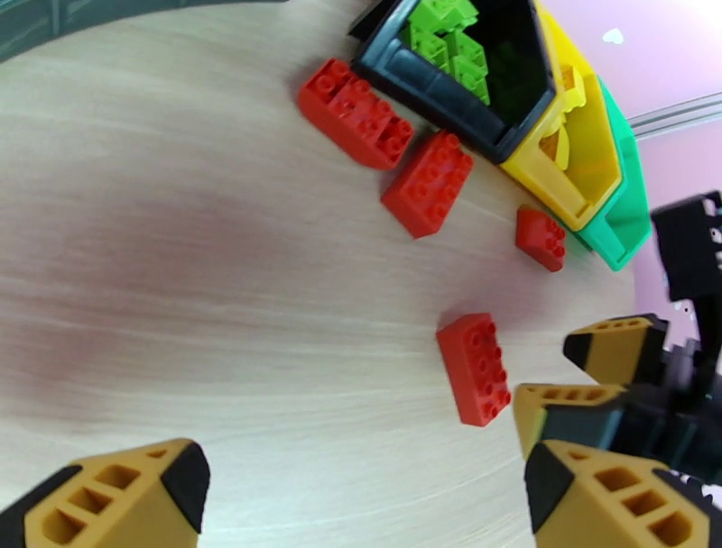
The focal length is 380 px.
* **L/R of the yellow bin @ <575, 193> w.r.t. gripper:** Right
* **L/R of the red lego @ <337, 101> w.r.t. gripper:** Left
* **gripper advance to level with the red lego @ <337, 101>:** 13.8 cm
